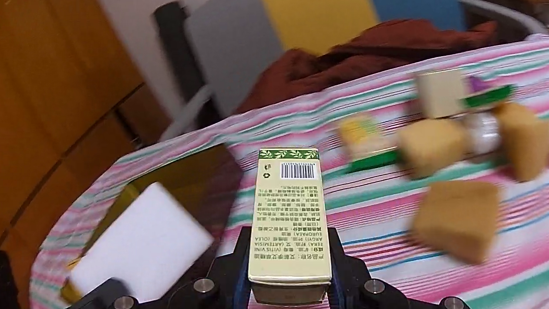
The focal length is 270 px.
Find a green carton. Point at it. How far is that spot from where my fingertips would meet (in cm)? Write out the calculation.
Where the fingertips would meet: at (288, 238), depth ≈ 12.9 cm
Green carton: at (287, 215), depth ≈ 10.7 cm
Forward = object depth - fingertip depth = 10.7 - 12.9 = -2.2 cm
Right of the fingertips ≈ -0.1 cm
Down from the fingertips ≈ -1.6 cm
Total distance = √(forward² + right² + down²) = √((-2.2)² + (-0.1)² + (-1.6)²) = 2.7 cm
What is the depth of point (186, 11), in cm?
112.3
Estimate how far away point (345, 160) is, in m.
0.312
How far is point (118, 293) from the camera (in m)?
0.138
